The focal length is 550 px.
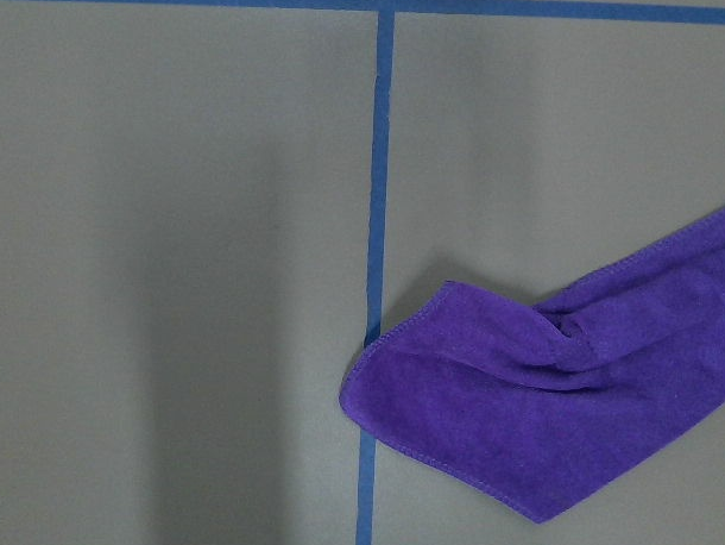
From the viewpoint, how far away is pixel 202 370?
0.348 m

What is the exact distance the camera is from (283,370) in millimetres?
348

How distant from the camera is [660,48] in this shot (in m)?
0.329

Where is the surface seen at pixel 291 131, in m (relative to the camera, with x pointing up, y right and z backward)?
(0.086, -0.043, -0.335)

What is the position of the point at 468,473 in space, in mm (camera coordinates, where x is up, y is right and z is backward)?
(-126, 67, -347)

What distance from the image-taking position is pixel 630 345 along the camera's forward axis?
1.108 feet

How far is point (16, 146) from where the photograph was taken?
339 millimetres

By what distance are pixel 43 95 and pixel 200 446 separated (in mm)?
239

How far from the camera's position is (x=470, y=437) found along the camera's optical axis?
1.136ft

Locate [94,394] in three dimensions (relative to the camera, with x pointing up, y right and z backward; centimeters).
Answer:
(-7.7, -17.0, -34.9)

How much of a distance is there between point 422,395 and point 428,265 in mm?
81

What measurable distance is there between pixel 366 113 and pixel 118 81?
15.3 cm

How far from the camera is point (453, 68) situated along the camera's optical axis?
0.331 metres

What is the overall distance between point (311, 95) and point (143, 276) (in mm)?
153

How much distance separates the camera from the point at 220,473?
0.352m

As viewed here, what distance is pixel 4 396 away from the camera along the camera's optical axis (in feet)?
1.149

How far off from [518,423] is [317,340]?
0.446 feet

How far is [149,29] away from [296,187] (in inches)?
5.14

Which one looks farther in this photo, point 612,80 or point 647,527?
point 647,527
